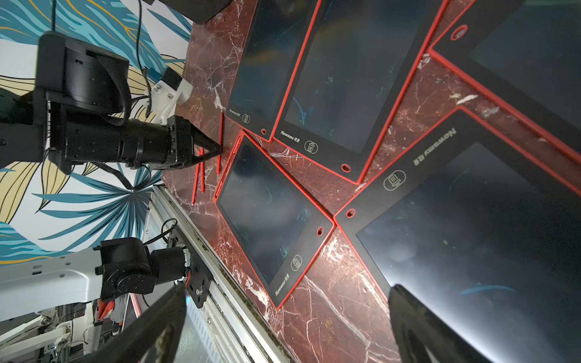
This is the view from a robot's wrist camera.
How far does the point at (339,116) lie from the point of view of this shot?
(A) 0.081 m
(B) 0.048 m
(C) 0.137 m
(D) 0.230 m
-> (D)
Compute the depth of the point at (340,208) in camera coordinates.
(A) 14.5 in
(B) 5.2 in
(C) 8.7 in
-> (C)
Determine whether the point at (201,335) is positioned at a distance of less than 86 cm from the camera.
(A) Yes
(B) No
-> (A)
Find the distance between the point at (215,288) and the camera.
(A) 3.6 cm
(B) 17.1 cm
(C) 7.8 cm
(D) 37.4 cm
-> (D)
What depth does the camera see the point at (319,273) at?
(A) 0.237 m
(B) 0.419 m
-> (A)
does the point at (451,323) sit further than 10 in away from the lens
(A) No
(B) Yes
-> (A)
